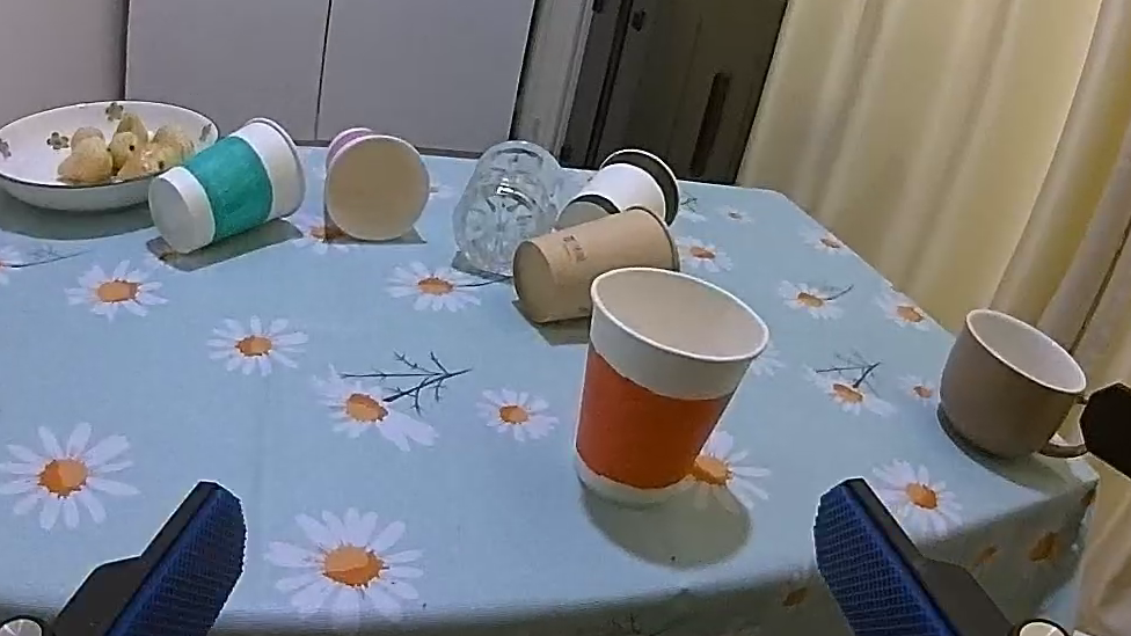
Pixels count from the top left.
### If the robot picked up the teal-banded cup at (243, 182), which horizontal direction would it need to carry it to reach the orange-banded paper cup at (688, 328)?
Right.

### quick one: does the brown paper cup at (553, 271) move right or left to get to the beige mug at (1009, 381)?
Right.

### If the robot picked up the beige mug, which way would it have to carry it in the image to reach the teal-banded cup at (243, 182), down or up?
Up.

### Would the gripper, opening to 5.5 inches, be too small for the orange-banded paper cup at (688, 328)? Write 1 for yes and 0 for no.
0

